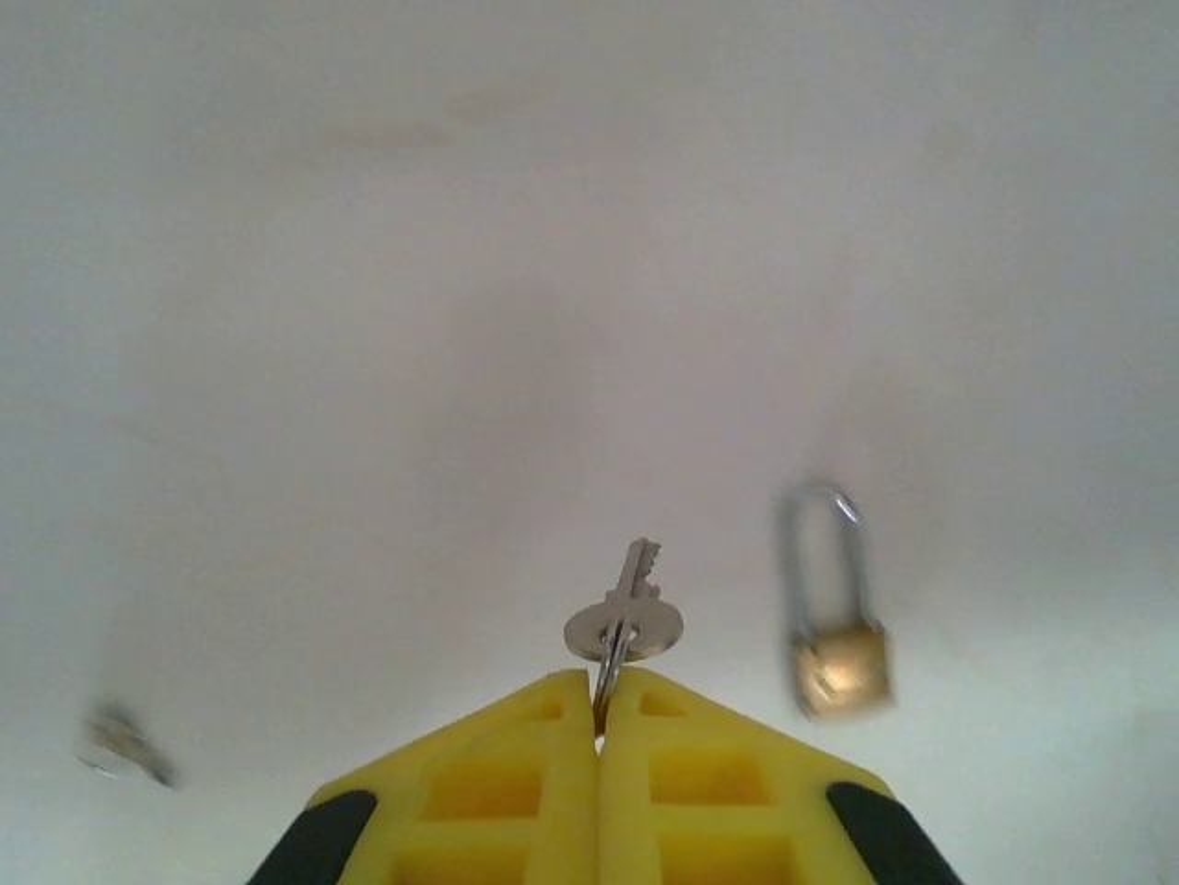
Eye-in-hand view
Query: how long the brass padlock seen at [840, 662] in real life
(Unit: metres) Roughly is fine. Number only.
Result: 0.07
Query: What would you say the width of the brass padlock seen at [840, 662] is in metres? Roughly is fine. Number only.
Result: 0.03
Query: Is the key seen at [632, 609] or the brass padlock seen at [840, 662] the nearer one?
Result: key
